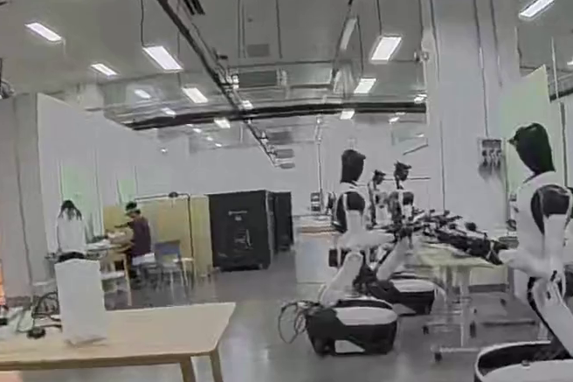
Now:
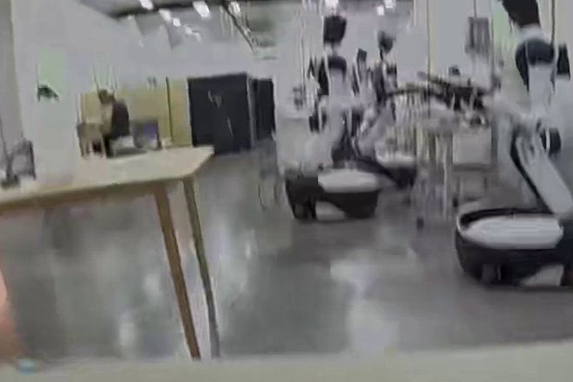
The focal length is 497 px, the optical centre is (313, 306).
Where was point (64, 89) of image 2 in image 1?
[87, 204]
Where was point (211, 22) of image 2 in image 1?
[231, 132]
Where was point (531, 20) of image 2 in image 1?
[545, 167]
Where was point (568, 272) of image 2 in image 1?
out of view
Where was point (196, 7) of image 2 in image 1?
[215, 120]
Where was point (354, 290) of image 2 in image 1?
out of view
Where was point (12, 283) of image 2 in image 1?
out of view
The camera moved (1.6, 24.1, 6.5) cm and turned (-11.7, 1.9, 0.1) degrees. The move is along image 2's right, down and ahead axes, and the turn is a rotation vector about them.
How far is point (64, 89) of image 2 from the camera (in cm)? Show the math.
Match in image 1: (87, 204)
Lens distortion: too large to triangulate
Estimated depth ≈ 629.1 cm
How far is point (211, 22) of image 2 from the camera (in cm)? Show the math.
Match in image 1: (231, 132)
Lens distortion: too large to triangulate
Estimated depth ≈ 697.4 cm
